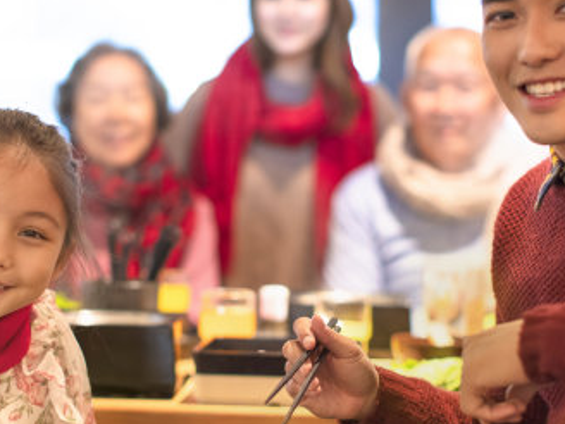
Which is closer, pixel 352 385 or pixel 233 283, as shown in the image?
pixel 352 385

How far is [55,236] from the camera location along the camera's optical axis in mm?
1205

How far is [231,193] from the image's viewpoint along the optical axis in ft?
11.0

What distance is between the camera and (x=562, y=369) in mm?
854

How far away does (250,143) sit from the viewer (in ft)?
10.9

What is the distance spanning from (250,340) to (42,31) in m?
4.28

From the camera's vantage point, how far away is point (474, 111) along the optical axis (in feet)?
9.72

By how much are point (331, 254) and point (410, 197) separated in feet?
0.99

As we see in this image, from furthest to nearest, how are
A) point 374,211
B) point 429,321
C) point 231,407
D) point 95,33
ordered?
1. point 95,33
2. point 374,211
3. point 429,321
4. point 231,407

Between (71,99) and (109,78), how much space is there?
0.15 meters

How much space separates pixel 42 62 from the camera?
5604mm

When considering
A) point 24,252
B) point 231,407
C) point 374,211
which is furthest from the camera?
point 374,211

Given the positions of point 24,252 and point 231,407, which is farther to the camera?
point 231,407

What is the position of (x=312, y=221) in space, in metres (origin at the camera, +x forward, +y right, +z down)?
(3.32, 0.10, 0.03)

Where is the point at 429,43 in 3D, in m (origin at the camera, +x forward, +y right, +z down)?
(2.94, 0.44, -0.50)

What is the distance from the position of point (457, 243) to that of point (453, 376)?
1.50m

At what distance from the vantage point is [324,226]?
3.30 metres

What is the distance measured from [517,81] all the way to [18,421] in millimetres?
705

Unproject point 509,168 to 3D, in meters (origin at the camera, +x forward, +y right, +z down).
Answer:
(3.07, 0.71, -0.14)

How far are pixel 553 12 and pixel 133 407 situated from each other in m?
0.86

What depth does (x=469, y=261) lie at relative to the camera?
204 centimetres

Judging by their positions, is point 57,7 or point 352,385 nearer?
point 352,385

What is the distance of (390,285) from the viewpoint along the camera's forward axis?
2928 mm
